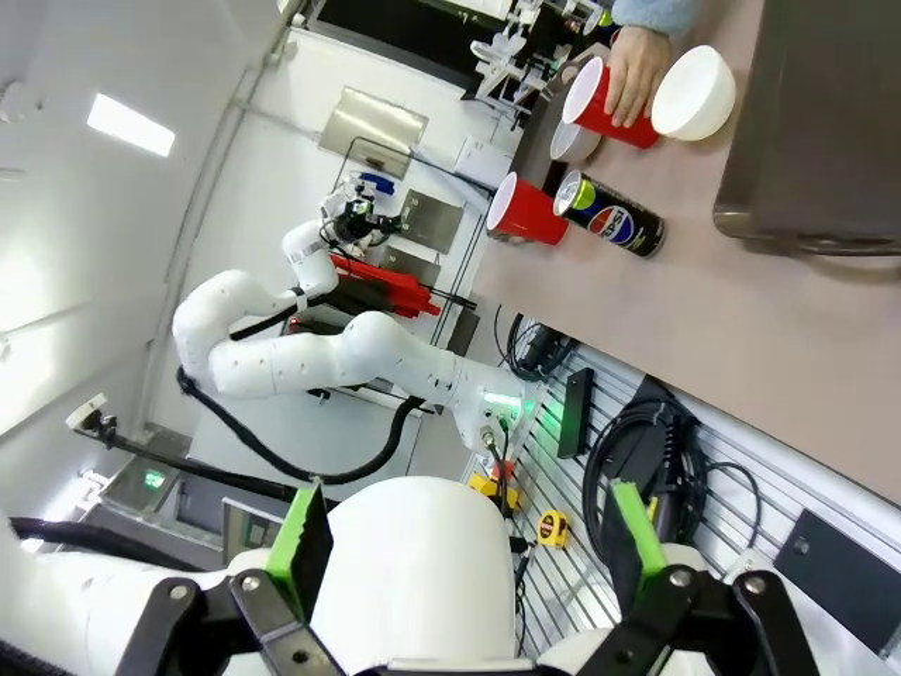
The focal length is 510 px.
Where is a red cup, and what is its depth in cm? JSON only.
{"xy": [521, 211], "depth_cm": 75.8}
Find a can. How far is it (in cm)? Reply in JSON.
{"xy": [586, 203], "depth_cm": 47.5}
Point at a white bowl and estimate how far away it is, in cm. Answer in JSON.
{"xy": [696, 95], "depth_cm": 42.3}
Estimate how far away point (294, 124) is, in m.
4.270
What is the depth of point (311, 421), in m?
4.822
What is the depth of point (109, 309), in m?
2.974
